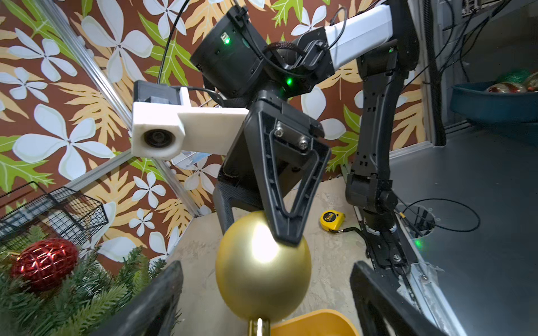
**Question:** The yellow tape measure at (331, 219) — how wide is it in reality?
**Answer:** 5 centimeters

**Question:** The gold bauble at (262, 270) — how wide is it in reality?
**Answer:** 5 centimeters

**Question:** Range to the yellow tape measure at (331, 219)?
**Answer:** 51 centimeters

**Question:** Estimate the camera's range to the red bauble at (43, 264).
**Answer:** 21 centimeters

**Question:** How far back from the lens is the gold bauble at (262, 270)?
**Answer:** 9 centimeters

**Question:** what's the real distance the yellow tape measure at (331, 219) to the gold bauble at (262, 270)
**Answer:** 46 centimeters

